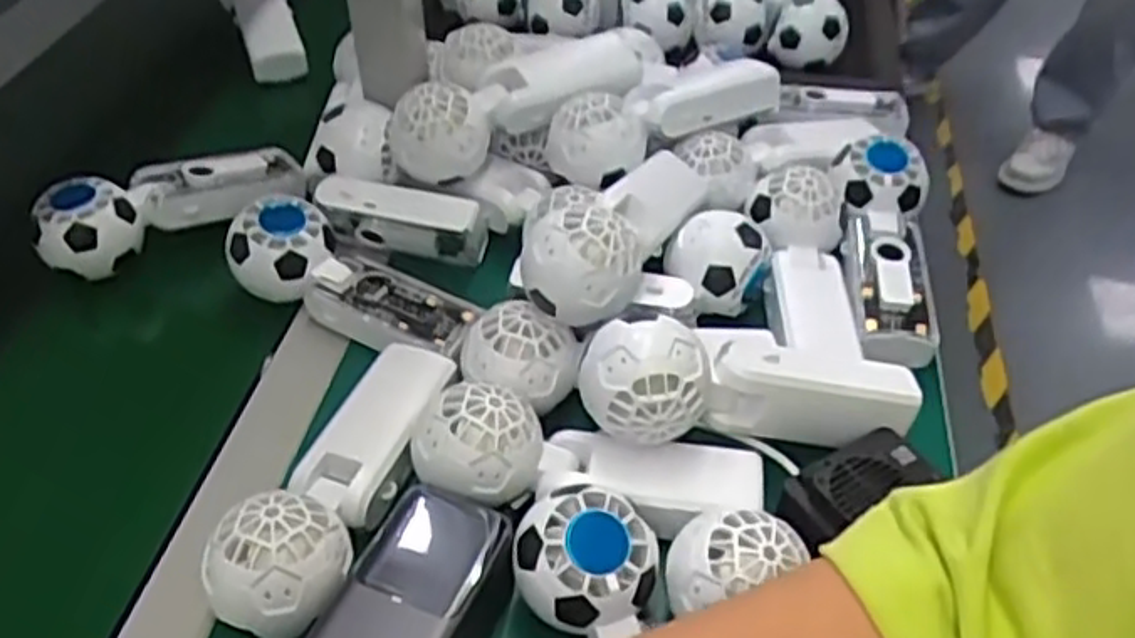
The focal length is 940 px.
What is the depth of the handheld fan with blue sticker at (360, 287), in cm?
55.9
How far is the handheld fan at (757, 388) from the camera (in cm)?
46.9
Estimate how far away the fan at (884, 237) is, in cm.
57.9
